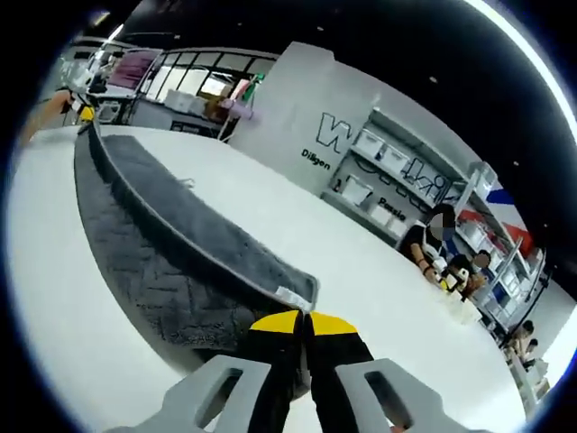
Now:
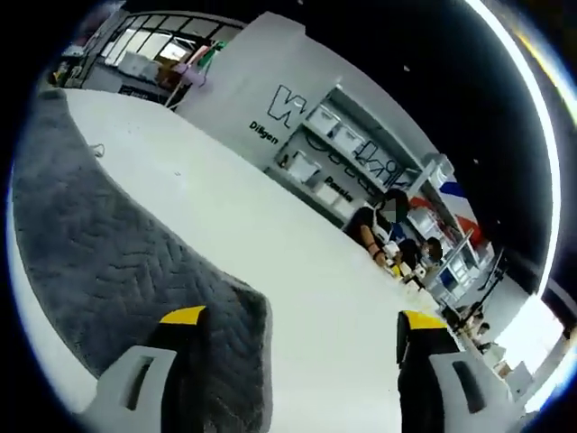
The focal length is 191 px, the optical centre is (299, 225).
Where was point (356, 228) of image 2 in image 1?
[407, 246]
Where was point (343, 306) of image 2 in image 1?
[383, 301]
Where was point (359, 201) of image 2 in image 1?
[411, 220]
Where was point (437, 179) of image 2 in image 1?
[483, 189]
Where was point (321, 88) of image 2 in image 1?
[361, 111]
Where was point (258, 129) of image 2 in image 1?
[310, 156]
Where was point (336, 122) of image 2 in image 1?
[381, 144]
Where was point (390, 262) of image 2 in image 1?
[439, 277]
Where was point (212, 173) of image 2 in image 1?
[278, 201]
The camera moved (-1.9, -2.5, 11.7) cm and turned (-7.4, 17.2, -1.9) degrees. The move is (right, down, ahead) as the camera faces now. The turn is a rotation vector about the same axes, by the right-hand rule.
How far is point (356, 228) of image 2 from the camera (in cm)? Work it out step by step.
Match in image 1: (407, 246)
Lens distortion: too large to triangulate
Estimated depth ≈ 133.1 cm
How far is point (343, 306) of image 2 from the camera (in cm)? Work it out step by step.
Match in image 1: (383, 301)
Lens distortion: too large to triangulate
Estimated depth ≈ 33.5 cm
